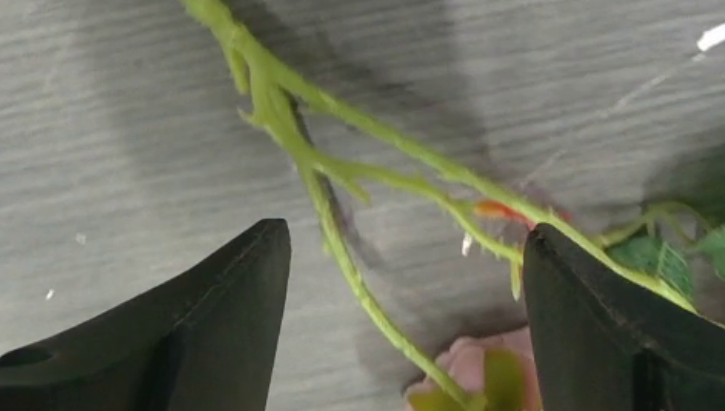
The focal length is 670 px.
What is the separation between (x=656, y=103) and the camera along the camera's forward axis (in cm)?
15.6

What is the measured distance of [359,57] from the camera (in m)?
0.14

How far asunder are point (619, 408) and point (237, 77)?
0.321 feet

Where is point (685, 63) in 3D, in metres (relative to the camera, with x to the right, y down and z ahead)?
(0.076, -0.033, 0.149)

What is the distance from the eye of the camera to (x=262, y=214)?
16.9 cm

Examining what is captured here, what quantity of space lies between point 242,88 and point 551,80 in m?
0.07

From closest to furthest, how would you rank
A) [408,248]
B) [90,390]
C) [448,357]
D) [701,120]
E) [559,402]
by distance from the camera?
[90,390]
[559,402]
[701,120]
[408,248]
[448,357]

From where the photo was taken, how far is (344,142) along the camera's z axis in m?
0.16

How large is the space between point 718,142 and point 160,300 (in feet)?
0.46

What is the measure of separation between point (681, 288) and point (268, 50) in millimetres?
132

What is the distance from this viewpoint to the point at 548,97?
0.15 metres

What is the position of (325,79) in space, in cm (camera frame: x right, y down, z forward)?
(-0.8, -2.8, 14.4)

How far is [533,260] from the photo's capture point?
137 millimetres

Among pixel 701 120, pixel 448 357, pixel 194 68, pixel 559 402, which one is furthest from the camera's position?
pixel 448 357

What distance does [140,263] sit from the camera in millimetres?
177

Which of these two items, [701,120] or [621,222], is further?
[621,222]

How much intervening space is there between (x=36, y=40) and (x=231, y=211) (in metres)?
0.06

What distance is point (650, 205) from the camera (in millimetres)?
180

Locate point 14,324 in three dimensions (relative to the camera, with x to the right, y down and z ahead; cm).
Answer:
(-9.3, 3.2, 18.9)

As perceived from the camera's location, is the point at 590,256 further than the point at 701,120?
No

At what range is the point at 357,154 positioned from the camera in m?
0.16

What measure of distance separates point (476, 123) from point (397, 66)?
2.5 centimetres

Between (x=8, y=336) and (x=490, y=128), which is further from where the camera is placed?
(x=8, y=336)
